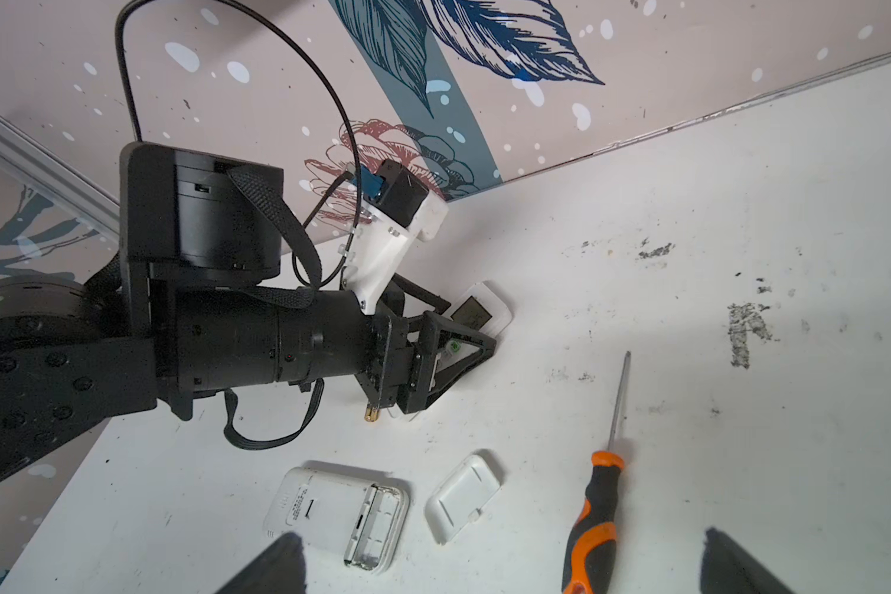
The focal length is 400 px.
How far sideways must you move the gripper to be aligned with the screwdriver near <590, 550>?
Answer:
Right by 47 mm
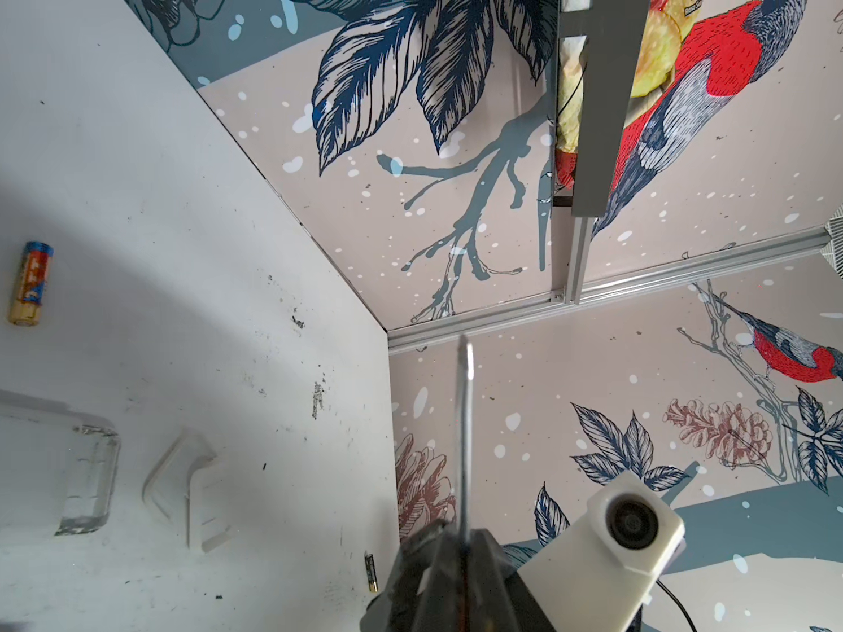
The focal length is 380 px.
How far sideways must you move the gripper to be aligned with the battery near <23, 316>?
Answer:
Left by 217 mm
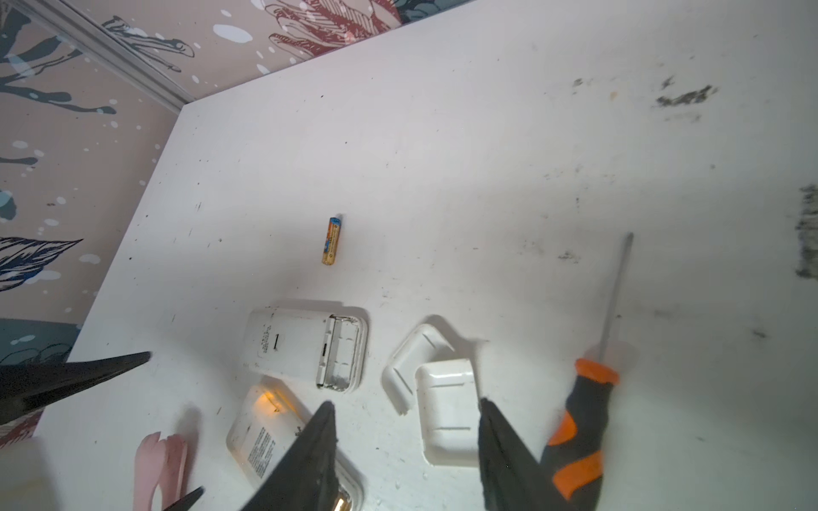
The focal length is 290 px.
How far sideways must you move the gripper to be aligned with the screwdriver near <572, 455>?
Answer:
Right by 78 mm
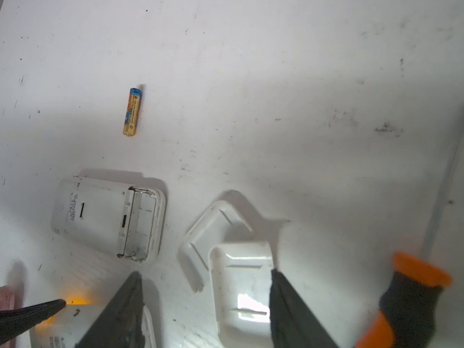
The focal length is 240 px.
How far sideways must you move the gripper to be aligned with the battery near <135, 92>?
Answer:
Left by 64 mm
